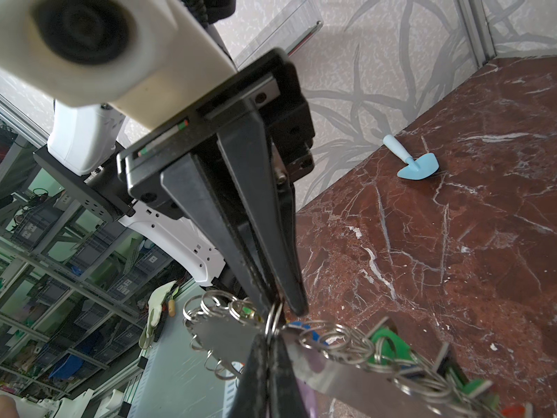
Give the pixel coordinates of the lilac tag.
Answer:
(308, 398)

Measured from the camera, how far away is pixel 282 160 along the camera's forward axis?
14.5 cm

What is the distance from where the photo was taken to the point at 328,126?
0.70m

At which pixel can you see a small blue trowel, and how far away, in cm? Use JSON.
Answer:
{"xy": [413, 166], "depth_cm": 51.4}

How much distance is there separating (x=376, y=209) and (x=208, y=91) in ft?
1.56

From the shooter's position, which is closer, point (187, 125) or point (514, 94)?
point (187, 125)

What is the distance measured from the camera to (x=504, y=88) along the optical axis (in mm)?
506

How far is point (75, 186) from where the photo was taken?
0.30 meters

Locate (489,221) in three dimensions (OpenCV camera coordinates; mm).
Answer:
(300, 16, 354)

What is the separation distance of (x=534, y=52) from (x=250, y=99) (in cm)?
72.7

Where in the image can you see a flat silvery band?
(337,376)

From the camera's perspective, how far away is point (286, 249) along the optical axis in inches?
3.80

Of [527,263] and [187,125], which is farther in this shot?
[527,263]

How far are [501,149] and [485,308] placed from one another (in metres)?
0.27

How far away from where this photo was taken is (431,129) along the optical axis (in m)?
0.57

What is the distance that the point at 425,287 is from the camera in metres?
0.35

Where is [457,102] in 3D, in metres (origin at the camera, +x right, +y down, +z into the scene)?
(0.411, -0.228, 0.570)

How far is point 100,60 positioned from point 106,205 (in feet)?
1.11

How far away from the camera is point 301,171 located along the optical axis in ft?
0.50

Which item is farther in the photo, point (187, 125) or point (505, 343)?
point (505, 343)
